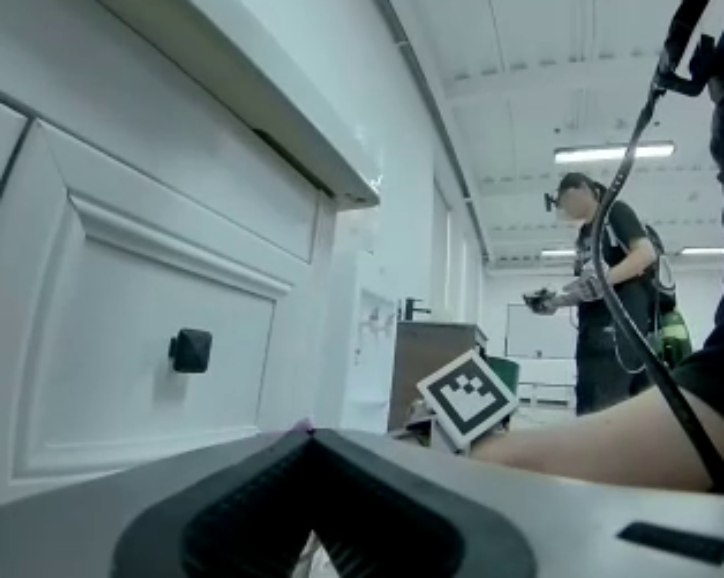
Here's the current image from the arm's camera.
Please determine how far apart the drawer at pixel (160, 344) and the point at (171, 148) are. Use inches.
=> 5.5 in
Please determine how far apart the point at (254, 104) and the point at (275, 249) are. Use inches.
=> 5.4 in
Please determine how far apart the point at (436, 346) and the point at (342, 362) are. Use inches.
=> 32.5 in
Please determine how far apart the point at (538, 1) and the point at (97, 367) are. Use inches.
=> 117.6 in
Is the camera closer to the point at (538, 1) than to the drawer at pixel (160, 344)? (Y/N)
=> N
